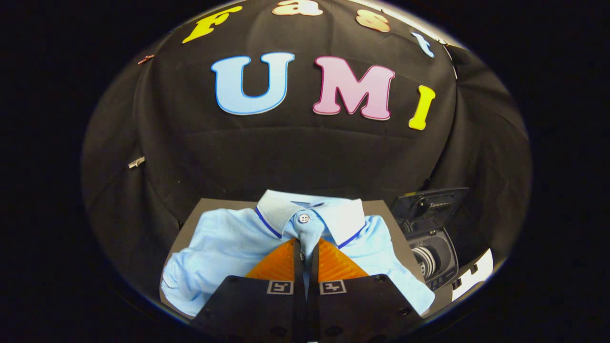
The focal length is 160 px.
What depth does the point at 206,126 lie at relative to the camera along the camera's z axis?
1.716 feet

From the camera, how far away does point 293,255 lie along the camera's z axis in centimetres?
10.7

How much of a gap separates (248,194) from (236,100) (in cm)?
53.1

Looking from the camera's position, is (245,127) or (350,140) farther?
(350,140)

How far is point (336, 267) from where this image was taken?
8.8 cm

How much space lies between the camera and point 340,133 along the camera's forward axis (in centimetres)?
64.7

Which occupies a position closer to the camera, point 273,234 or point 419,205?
point 273,234

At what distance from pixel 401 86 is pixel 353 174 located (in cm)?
58.4

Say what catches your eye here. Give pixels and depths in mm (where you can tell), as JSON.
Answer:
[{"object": "light blue polo shirt", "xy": [229, 242]}, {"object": "worktop", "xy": [202, 209]}, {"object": "open washing machine", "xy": [431, 242], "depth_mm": 404}]

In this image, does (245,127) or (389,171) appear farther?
(389,171)

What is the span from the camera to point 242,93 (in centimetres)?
47.3

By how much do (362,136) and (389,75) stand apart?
14.81 inches

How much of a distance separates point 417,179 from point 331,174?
64.4 cm

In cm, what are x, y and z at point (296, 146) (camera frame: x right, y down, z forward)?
(-5.0, -15.3, 66.0)

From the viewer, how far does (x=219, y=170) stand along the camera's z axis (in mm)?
663

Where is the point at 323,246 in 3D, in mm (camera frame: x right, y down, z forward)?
(13, 68, 123)

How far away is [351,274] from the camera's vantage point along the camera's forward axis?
0.258ft

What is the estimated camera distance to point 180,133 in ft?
1.648
